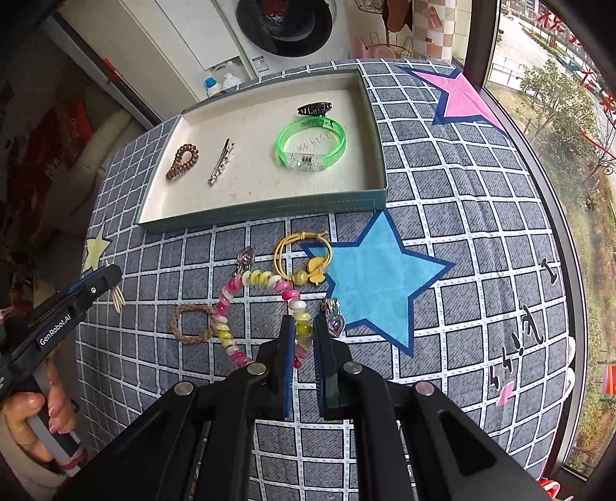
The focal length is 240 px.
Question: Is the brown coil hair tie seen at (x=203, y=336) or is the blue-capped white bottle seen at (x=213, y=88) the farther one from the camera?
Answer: The blue-capped white bottle is further away.

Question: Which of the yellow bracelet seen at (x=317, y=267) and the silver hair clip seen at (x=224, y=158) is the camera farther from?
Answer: the silver hair clip

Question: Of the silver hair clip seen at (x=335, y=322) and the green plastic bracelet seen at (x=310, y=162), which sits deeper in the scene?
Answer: The green plastic bracelet is further.

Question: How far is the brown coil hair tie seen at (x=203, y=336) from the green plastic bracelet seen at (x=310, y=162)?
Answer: Looks like 20.3 cm.

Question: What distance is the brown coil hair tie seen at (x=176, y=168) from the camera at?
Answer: That's 27.8 cm.

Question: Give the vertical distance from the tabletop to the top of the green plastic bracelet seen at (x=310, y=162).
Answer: It reaches 1.8 cm.

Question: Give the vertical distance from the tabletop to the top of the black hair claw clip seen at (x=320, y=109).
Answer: It reaches 2.0 cm.

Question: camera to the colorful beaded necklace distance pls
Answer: I'd estimate 13.5 cm.

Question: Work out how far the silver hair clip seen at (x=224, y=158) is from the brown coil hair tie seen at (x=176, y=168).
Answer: That's roughly 7.8 cm.

